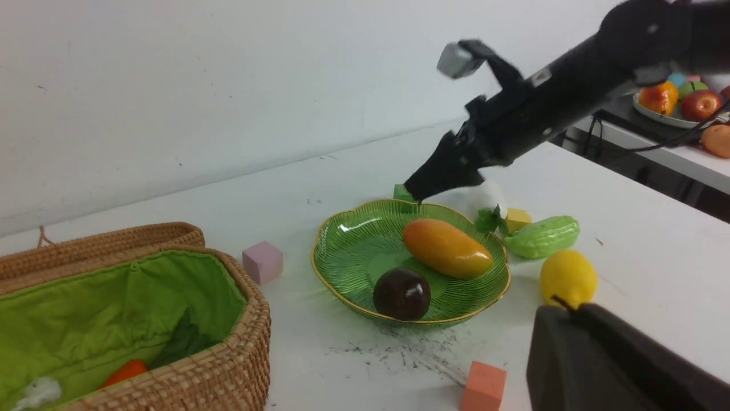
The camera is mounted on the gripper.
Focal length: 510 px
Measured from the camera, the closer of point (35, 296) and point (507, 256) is point (35, 296).
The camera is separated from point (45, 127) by 64.9 centimetres.
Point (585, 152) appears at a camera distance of 124.1 centimetres.
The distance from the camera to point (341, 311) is 58.7 centimetres.
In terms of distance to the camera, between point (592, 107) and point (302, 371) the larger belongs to point (302, 371).
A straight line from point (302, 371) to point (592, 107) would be 35.9 centimetres long.
